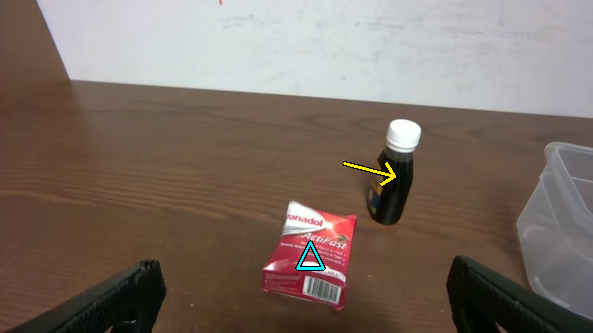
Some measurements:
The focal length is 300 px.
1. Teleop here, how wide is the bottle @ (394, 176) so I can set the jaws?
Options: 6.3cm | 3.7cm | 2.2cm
3.7cm
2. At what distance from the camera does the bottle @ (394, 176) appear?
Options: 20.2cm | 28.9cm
28.9cm
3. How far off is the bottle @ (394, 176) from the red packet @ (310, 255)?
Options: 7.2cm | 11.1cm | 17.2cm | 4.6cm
11.1cm
